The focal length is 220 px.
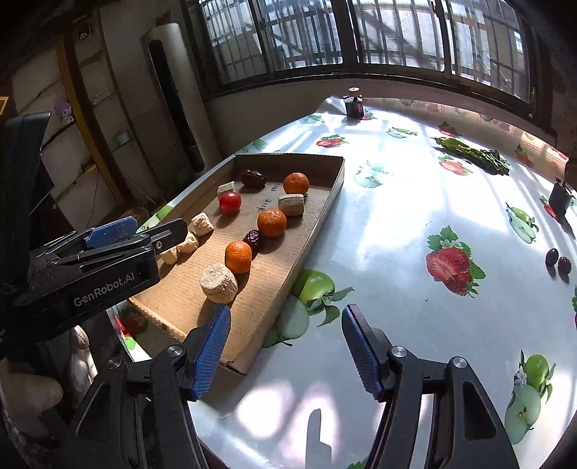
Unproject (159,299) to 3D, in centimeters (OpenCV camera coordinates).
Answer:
(-14.5, 5.8, 22.1)

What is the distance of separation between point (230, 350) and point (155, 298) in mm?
120

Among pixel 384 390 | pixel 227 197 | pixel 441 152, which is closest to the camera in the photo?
pixel 384 390

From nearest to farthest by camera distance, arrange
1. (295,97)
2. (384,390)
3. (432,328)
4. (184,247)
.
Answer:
1. (384,390)
2. (432,328)
3. (184,247)
4. (295,97)

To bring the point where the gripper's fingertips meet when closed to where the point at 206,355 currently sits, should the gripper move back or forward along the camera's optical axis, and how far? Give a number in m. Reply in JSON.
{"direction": "back", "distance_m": 0.050}

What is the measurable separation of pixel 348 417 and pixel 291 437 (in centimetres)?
4.2

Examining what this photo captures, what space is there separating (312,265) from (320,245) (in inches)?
1.11

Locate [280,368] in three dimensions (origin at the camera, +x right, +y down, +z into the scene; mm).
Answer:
(-4, 93, 154)

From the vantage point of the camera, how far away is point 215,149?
72.55 inches

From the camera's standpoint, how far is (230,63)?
1440 mm

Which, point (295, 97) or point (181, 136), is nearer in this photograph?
point (295, 97)

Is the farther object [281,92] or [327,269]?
[281,92]

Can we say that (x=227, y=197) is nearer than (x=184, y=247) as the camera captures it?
No

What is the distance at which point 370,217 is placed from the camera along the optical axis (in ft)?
0.82

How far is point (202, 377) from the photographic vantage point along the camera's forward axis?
0.231 ft

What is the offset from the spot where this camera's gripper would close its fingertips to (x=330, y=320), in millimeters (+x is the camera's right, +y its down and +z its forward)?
(37, 23, 45)

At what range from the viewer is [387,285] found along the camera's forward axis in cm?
18.5

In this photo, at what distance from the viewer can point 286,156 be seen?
13.07 inches

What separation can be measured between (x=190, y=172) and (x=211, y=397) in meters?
2.13

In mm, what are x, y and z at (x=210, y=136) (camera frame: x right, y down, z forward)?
(-676, -1018, 1738)

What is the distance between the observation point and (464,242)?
19.4cm

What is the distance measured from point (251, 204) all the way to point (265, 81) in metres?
1.62

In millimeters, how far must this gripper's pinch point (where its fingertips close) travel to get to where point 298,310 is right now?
61

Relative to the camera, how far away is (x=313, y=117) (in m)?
0.58

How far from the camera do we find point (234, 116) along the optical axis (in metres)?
1.62

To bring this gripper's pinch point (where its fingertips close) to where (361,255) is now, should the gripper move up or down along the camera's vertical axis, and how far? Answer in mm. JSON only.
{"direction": "up", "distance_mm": 30}

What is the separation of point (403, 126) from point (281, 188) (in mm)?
443
